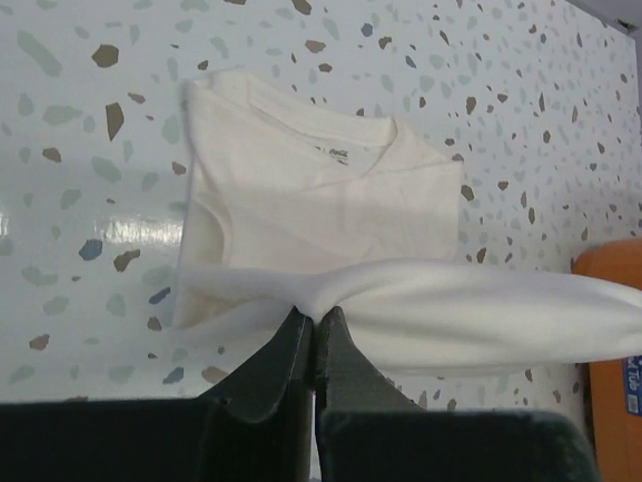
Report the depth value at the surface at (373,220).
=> about 40.3 centimetres
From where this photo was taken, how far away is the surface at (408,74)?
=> about 44.0 centimetres
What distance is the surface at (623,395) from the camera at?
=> about 47.6 centimetres
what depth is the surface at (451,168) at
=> about 45.8 centimetres
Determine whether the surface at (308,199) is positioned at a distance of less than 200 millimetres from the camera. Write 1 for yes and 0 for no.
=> 0
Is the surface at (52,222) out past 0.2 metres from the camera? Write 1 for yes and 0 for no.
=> 1
